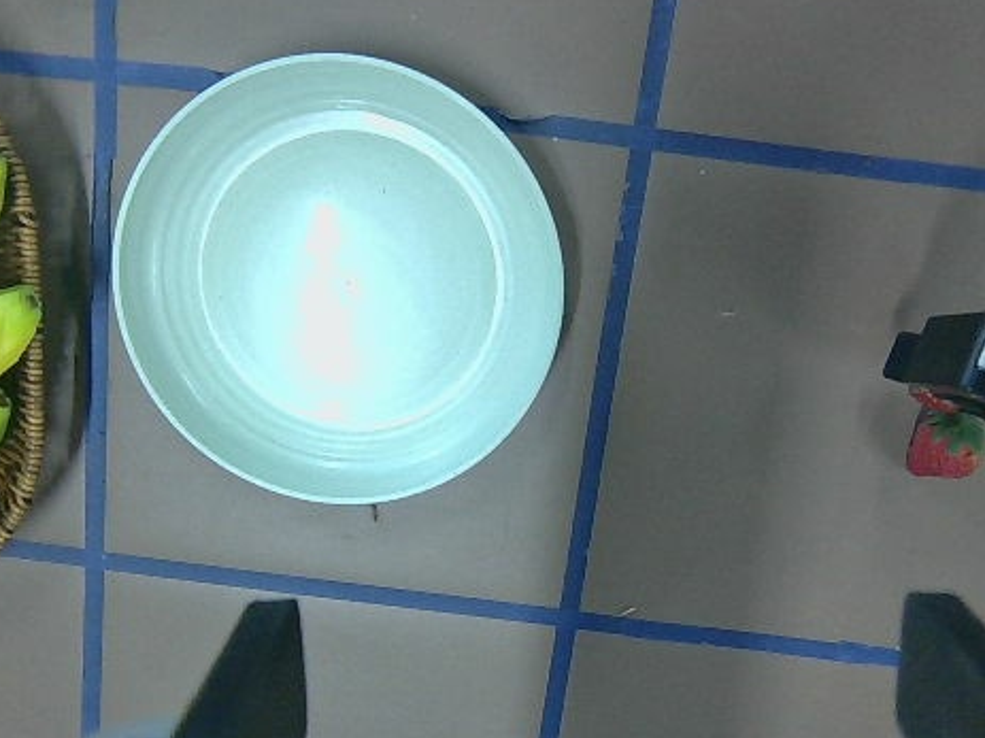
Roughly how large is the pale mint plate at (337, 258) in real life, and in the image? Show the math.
True size ≈ 19.5 cm
Edge pixels: (113, 279), (562, 279)
Size in pixels = 562 - 113 = 449 px
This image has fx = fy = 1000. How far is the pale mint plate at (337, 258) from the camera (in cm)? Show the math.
Distance from the camera = focal length × true size / size in pixels = 1000 × 19.5 / 449 = 43.4 cm
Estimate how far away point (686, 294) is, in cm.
45.3
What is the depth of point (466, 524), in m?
0.48
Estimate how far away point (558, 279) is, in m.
0.43
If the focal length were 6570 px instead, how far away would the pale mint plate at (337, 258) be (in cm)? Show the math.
Distance from the camera = focal length × true size / size in pixels = 6570 × 19.5 / 449 = 285.3 cm
